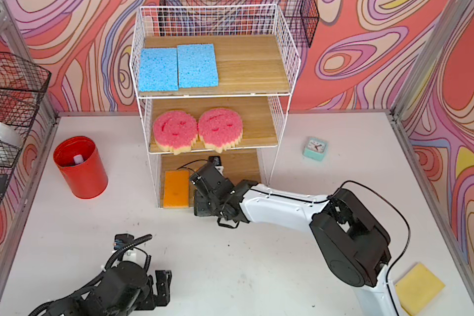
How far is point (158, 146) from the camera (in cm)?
81.1
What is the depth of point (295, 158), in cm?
112.0
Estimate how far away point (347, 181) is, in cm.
57.3
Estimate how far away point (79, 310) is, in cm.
56.4
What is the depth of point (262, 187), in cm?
70.2
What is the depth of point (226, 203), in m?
0.730
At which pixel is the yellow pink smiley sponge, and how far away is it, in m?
(221, 129), 0.804 m
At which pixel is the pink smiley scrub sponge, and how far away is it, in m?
(175, 130), 0.807 m
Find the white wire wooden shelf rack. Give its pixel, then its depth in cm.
(210, 81), 69.6 cm
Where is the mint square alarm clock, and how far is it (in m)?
(316, 149), 1.114 m
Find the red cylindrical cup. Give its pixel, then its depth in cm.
(78, 158), 100.8 cm
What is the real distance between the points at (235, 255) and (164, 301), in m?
0.262
